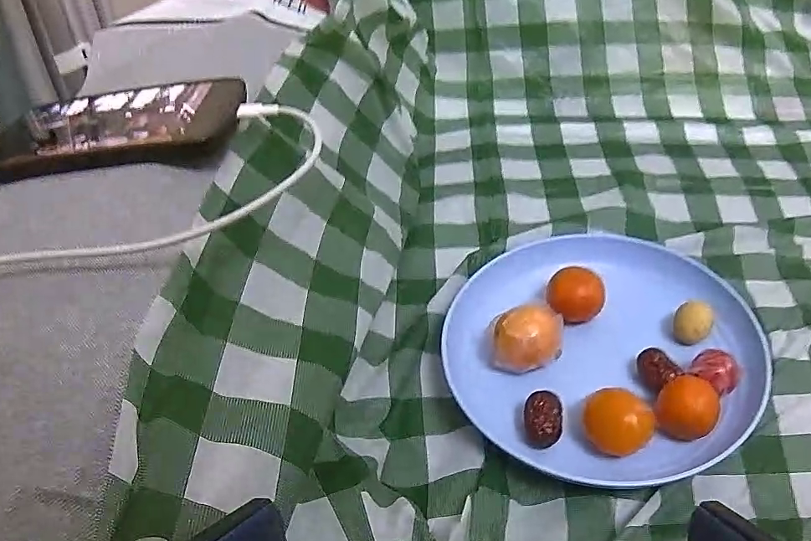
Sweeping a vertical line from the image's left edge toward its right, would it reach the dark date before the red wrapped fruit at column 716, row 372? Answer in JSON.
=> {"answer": "yes"}
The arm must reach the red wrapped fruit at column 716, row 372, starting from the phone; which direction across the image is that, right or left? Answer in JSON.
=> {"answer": "right"}
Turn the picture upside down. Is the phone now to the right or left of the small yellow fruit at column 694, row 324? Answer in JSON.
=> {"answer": "right"}
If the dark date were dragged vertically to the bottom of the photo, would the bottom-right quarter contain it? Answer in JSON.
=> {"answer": "yes"}
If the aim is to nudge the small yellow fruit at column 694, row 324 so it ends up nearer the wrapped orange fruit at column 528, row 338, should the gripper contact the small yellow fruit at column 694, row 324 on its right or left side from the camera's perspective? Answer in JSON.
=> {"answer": "right"}
